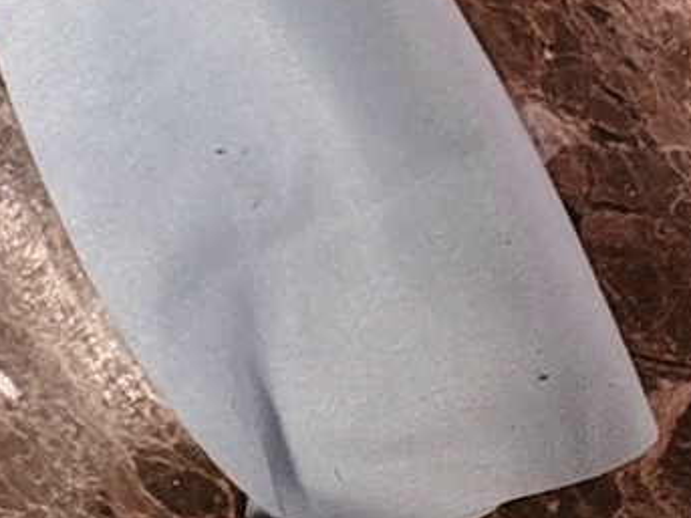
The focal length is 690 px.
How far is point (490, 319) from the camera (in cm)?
9.3
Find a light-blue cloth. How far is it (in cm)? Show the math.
Position in the image: (307, 204)
Edges: (86, 265), (479, 47)
Span in the image = sqrt((479 - 86)**2 + (265 - 47)**2) = 449 px
Real span ~ 6.7 cm
Depth = focal length * real span / span in the image = 690 * 6.7 / 449 = 10.3 cm
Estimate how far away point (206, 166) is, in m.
0.100
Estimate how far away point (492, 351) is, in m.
0.093
